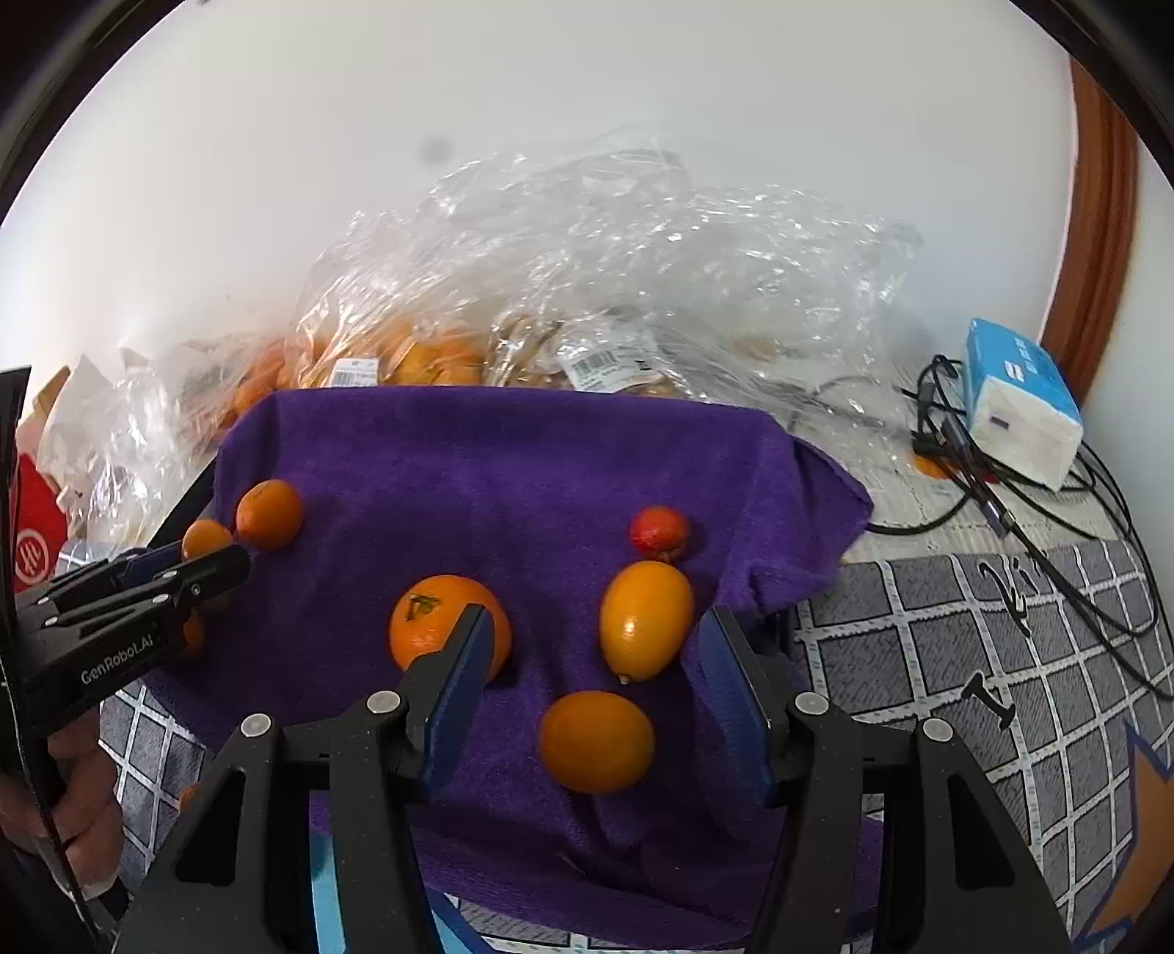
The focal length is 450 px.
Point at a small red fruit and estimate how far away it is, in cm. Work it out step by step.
Location: (658, 531)
Edge pixels: (629, 527), (687, 538)
Span in the image = √((687 − 629)² + (538 − 527)²) = 59 px
Real span ≈ 2.3 cm
Distance = focal length × real span ÷ span in the image = 450 × 2.3 ÷ 59 = 17.5 cm
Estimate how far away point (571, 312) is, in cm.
25.5
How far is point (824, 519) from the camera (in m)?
0.186
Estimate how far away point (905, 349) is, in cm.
31.6
